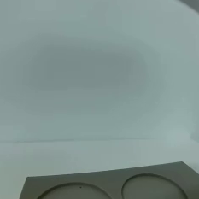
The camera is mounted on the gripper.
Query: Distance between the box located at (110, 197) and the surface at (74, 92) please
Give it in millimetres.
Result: 324 millimetres
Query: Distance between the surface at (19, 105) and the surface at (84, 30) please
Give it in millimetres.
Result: 273 millimetres
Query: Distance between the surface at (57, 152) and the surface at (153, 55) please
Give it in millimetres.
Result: 417 millimetres
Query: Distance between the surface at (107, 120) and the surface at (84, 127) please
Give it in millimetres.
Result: 80 millimetres
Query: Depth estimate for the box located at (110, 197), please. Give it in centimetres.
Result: 10.8 centimetres
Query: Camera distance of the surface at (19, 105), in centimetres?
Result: 37.4 centimetres
